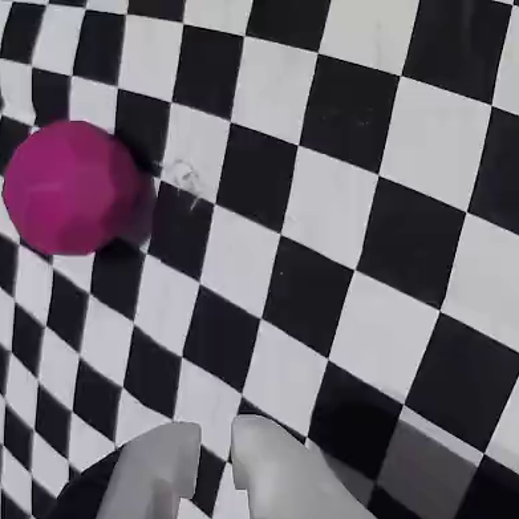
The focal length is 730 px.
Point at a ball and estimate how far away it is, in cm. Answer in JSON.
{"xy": [76, 186], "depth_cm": 16.5}
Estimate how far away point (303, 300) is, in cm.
15.4
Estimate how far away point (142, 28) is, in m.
0.17
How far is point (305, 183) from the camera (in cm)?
14.8
